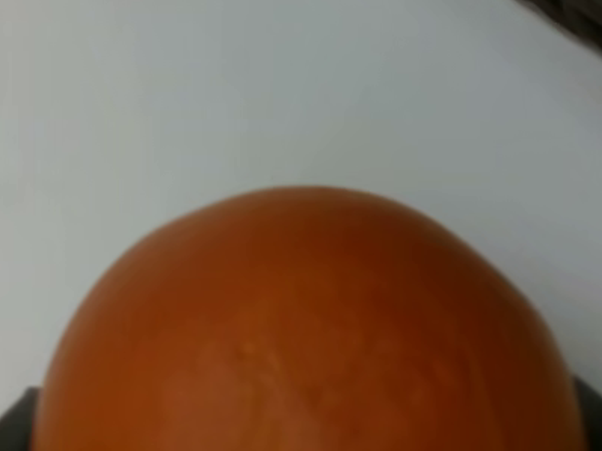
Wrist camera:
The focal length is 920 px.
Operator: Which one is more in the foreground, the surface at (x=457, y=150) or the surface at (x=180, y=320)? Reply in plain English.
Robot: The closer one is the surface at (x=180, y=320).
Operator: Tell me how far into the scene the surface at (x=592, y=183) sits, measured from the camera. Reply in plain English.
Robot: I'd estimate 6.2 inches.
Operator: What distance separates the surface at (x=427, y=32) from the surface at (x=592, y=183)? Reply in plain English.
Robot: It's about 1.6 inches.
